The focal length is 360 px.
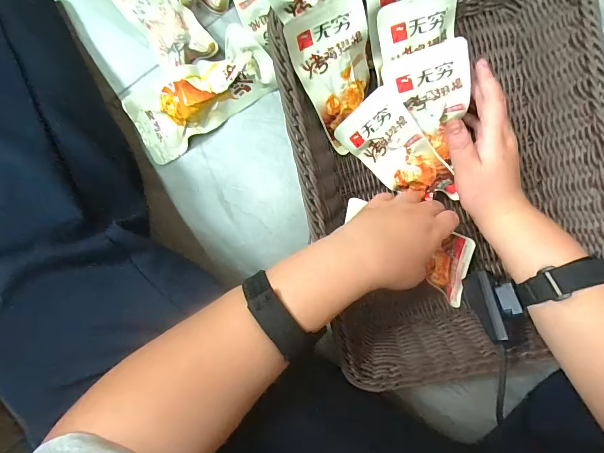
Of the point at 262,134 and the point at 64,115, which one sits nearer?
the point at 64,115

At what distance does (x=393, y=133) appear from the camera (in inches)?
14.73

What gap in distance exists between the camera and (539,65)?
0.376 meters

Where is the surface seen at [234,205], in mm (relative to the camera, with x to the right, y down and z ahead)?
(-81, -25, 438)

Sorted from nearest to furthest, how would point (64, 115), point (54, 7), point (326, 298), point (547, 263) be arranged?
point (326, 298)
point (547, 263)
point (64, 115)
point (54, 7)

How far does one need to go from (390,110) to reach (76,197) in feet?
1.009

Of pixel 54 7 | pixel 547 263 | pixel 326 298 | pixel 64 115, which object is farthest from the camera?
pixel 54 7

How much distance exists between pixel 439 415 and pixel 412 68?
0.404 m

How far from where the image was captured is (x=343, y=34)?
34.5 centimetres

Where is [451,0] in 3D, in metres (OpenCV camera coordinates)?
(0.135, -0.205, 0.329)

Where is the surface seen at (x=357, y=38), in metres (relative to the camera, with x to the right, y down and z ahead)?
(0.052, -0.178, 0.344)

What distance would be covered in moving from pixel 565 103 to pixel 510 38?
96 millimetres

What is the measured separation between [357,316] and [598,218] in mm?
263

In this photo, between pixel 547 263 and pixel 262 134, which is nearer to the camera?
pixel 547 263

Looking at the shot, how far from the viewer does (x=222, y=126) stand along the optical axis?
0.429 meters

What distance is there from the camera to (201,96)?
40.2 centimetres

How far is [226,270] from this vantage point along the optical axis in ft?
1.467

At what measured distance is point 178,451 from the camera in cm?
23.6

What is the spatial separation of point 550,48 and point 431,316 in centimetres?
30.4

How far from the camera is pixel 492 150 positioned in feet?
1.082

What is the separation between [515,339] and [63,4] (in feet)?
2.027

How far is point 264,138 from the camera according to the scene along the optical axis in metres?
0.427

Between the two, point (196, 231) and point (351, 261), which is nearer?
point (351, 261)
